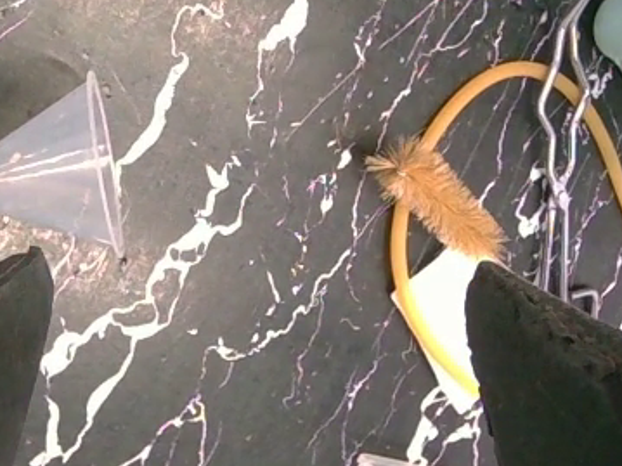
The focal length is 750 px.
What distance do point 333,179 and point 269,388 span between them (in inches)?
4.17

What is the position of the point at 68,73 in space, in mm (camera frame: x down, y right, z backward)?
(-58, -88, -263)

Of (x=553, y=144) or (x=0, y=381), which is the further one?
(x=553, y=144)

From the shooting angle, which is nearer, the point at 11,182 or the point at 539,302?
the point at 539,302

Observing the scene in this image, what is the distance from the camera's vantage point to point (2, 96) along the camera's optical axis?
254mm

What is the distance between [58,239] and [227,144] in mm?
77

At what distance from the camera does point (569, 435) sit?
0.103m

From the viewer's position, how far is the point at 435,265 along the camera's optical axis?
0.384 meters

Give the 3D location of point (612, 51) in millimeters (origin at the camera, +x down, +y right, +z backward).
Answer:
(-90, 149, -373)

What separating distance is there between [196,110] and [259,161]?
0.038 m

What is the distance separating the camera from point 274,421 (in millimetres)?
373

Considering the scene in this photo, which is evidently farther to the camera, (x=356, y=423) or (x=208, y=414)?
(x=356, y=423)

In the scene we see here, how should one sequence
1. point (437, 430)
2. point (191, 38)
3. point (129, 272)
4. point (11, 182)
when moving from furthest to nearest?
point (437, 430) > point (129, 272) > point (191, 38) > point (11, 182)

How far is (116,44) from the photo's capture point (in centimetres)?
26.8

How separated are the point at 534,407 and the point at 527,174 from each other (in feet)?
0.998

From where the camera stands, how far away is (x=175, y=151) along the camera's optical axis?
295 millimetres

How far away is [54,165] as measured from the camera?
0.254 meters

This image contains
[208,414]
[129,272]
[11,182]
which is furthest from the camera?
[208,414]

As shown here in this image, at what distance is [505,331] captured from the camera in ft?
0.419

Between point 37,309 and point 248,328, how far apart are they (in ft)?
0.680

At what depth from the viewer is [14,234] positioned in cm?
27.3

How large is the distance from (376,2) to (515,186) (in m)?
0.137

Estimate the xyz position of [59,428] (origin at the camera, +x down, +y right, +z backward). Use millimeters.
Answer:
(82, -105, -313)
